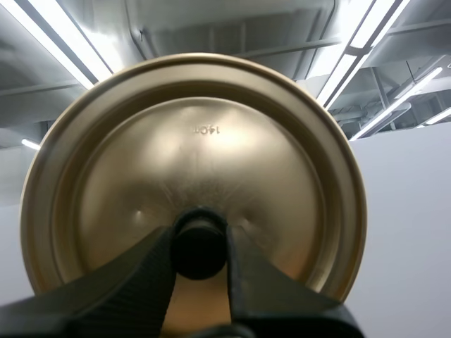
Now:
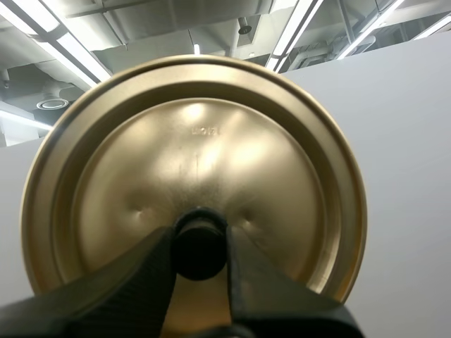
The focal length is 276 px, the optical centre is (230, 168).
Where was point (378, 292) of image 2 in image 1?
out of view
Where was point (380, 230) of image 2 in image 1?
[438, 323]
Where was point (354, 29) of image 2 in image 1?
[389, 95]
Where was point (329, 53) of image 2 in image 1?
[363, 116]
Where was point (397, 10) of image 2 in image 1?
[434, 80]
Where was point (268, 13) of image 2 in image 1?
[304, 79]
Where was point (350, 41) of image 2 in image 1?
[385, 106]
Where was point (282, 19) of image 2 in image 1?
[317, 84]
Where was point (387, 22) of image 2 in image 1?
[422, 90]
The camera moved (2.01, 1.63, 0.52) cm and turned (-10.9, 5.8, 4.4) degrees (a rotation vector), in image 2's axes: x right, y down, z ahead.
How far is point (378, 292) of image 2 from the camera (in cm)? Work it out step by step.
Same point in image 1: out of view, so can't triangulate
Depth by eye ≈ 39.8 cm
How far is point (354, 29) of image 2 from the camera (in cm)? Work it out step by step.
Same point in image 1: (389, 95)
Lens distortion: small
Without the rotation = (389, 95) rotated by (10.9, -5.8, -4.4) degrees = (356, 29)
Parallax in x = 356 - 354 = 2 px, too small to triangulate
Depth by eye ≈ 284.9 cm
